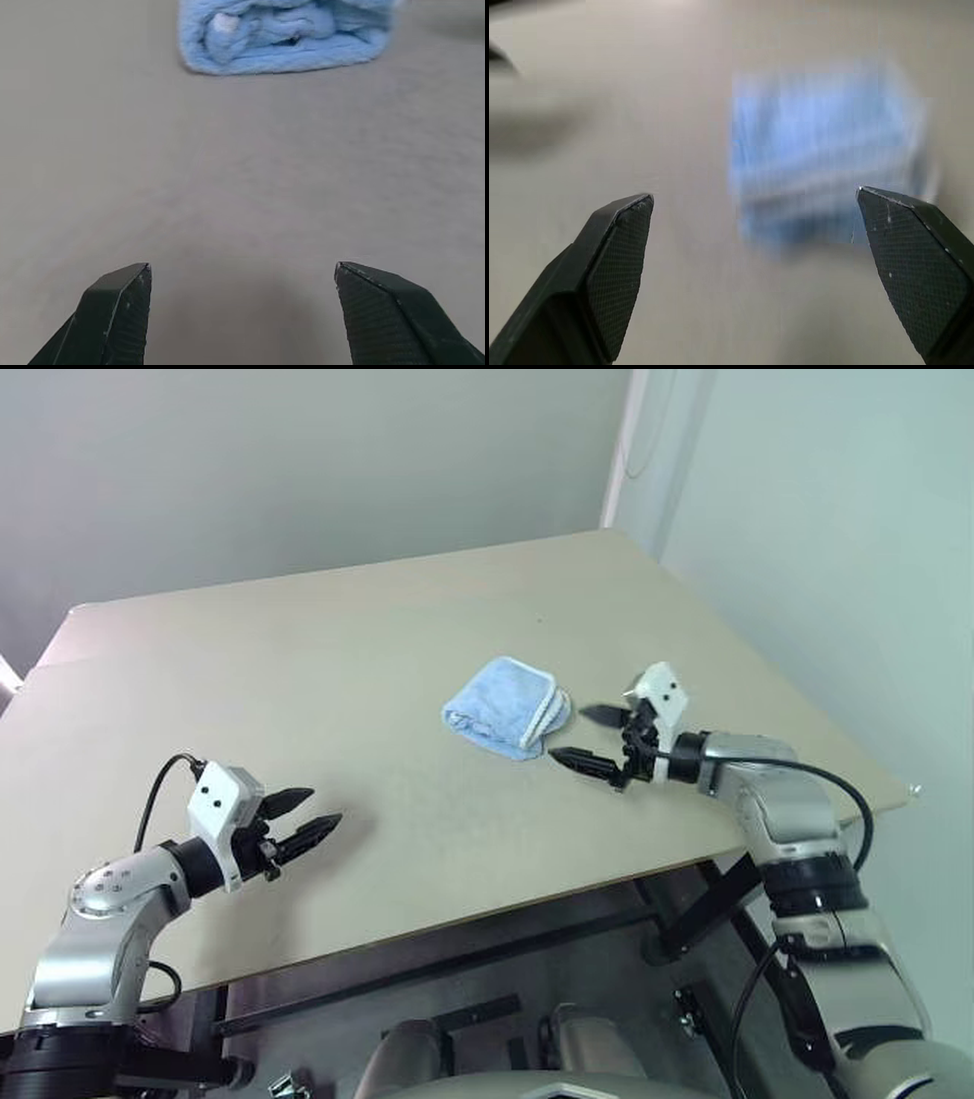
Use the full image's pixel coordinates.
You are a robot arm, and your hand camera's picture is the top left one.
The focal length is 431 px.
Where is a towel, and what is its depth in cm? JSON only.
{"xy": [285, 24], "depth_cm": 20.3}
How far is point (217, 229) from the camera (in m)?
0.17
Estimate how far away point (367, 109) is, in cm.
20.7
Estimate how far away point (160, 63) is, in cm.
23.8
